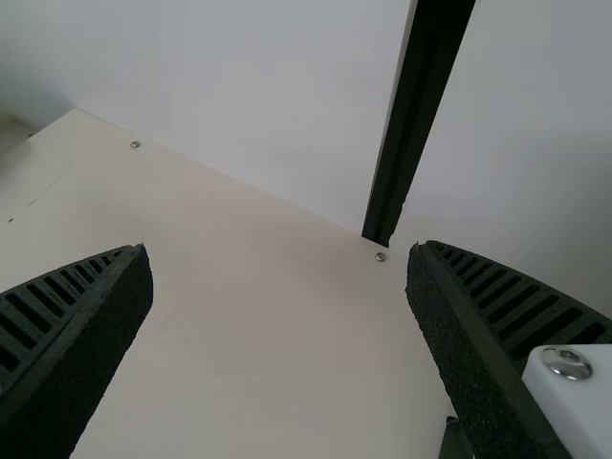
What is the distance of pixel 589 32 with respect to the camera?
23.8 centimetres

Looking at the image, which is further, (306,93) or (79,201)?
(79,201)

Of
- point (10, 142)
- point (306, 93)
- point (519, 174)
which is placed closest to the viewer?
point (519, 174)

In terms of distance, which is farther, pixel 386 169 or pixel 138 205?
pixel 138 205

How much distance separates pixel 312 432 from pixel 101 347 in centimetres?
34.6

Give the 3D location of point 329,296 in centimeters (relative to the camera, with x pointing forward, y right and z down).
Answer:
(46.3, 2.8, 8.3)

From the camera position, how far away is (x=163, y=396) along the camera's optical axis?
0.394 meters

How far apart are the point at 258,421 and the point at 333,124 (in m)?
0.317

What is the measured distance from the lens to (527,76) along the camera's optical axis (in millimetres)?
273

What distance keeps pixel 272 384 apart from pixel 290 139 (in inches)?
10.98

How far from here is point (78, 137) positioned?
0.626 m

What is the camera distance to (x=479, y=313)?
8.0cm

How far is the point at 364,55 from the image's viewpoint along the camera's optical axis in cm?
32.5

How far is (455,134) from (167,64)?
0.352m

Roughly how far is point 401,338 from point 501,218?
0.565ft

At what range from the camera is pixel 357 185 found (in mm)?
450

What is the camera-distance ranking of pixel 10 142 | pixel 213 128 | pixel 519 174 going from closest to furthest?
pixel 519 174 < pixel 213 128 < pixel 10 142

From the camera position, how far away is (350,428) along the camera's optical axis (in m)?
0.379

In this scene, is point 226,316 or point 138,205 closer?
point 226,316

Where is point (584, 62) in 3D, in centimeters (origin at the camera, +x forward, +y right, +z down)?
(25.1, 18.8, -11.2)

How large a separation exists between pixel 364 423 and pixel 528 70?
1.143 ft

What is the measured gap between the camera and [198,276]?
0.477 metres

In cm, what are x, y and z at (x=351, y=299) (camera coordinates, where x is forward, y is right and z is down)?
(46.2, 5.5, 8.7)
